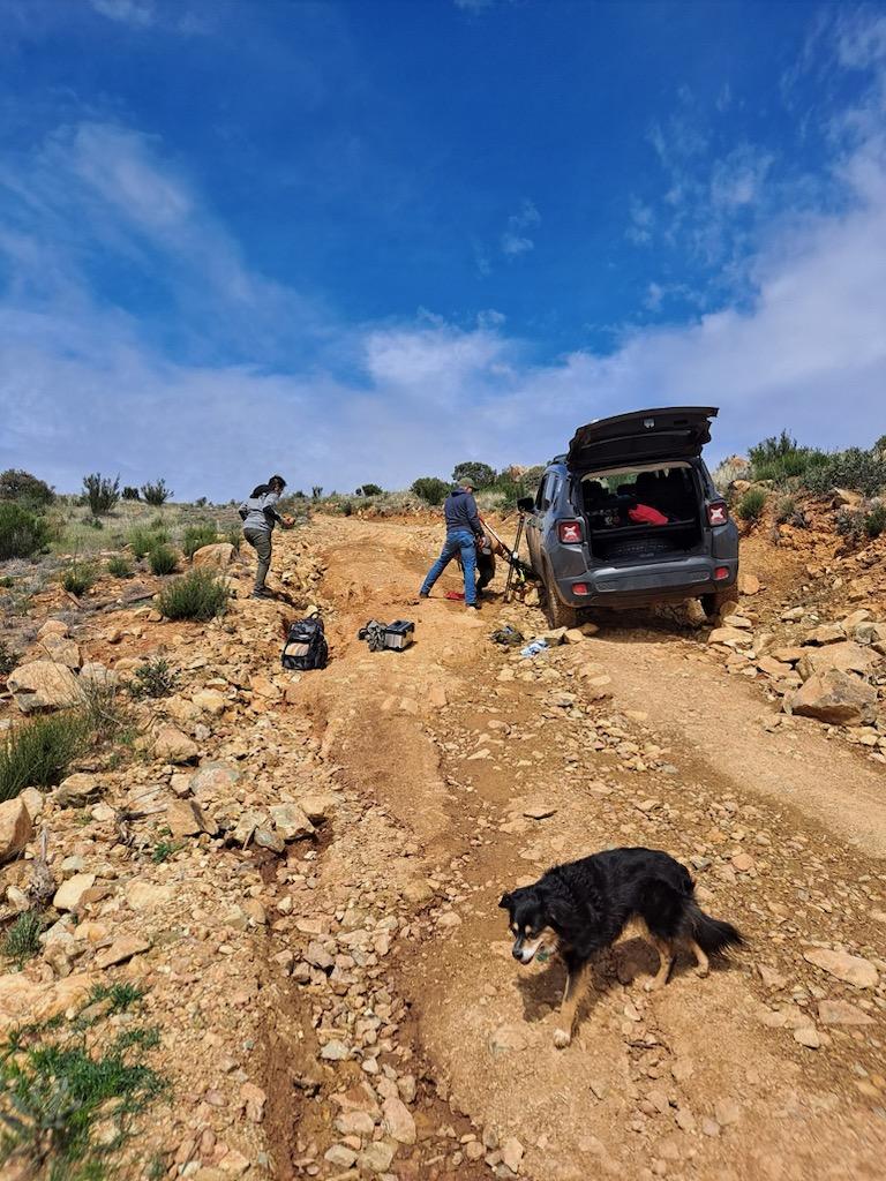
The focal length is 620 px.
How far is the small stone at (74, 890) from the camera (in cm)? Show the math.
Opposite edges: (86, 873), (59, 910)
Physical size ≈ 24.1 cm
Apparent size = √((86 - 59)² + (910 - 873)²) = 46 px
Depth = focal length × physical size / apparent size = 620 × 24.1 / 46 = 324.8 cm
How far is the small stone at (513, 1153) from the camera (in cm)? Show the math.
Opposite edges: (513, 1137), (513, 1173)
Physical size ≈ 13.0 cm
Apparent size = 1173 - 1137 = 36 px
Depth = focal length × physical size / apparent size = 620 × 13.0 / 36 = 223.9 cm
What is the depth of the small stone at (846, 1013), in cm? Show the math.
Opposite edges: (819, 1019), (874, 1019)
Physical size ≈ 22.6 cm
Apparent size = 874 - 819 = 55 px
Depth = focal length × physical size / apparent size = 620 × 22.6 / 55 = 254.8 cm
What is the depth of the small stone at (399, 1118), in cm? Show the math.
Opposite edges: (391, 1097), (406, 1144)
Physical size ≈ 19.0 cm
Apparent size = √((406 - 391)² + (1144 - 1097)²) = 49 px
Depth = focal length × physical size / apparent size = 620 × 19.0 / 49 = 240.4 cm
